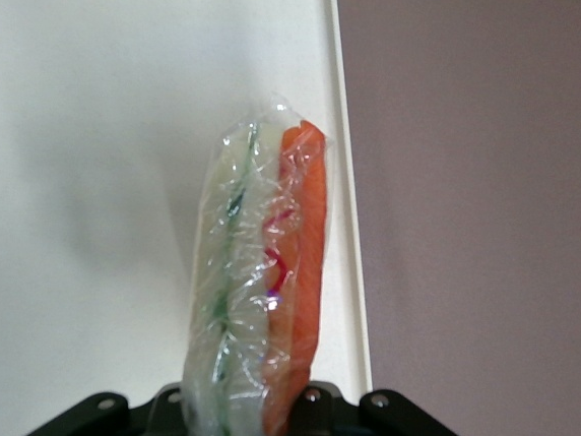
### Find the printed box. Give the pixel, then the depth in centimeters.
no printed box in view

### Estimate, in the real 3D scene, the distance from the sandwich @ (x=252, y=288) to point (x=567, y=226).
approximately 22.8 centimeters

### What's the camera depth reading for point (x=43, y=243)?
approximately 21.2 centimeters

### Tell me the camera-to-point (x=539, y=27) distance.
approximately 24.1 centimeters

